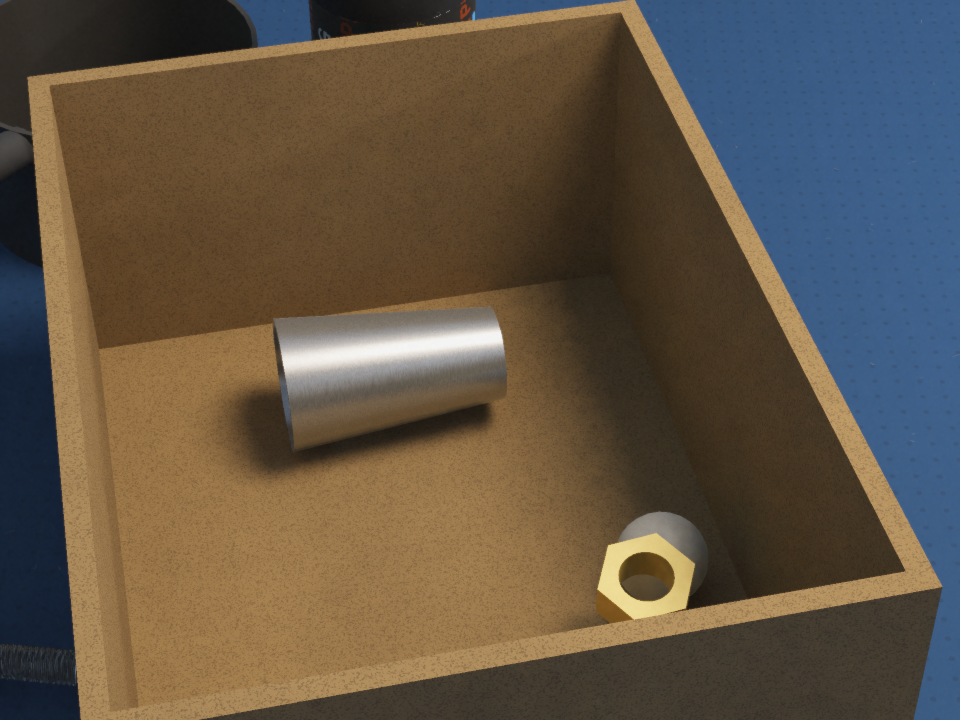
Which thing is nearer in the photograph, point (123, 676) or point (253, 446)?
point (123, 676)

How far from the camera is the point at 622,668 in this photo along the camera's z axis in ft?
2.24

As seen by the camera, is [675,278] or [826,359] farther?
[826,359]

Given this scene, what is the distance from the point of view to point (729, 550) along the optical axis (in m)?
0.93

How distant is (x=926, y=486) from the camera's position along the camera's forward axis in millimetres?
964

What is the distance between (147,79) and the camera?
941 mm

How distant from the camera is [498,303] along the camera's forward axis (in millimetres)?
1067

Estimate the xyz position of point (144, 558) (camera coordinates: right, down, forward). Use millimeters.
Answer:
(-159, 94, 930)

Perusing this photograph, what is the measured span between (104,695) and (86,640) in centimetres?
2.6

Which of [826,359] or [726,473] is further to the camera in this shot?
[826,359]

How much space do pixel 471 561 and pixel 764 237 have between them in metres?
0.30

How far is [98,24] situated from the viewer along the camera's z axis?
117.0 cm

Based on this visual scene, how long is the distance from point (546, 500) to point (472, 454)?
0.159 feet

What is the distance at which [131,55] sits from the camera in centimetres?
118.7

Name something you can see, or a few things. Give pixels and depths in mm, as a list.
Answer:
- cup (384, 369): 949 mm

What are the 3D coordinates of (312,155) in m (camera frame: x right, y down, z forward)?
(-0.084, -0.103, 0.990)

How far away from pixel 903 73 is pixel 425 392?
17.62 inches

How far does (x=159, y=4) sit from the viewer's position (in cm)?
116.2
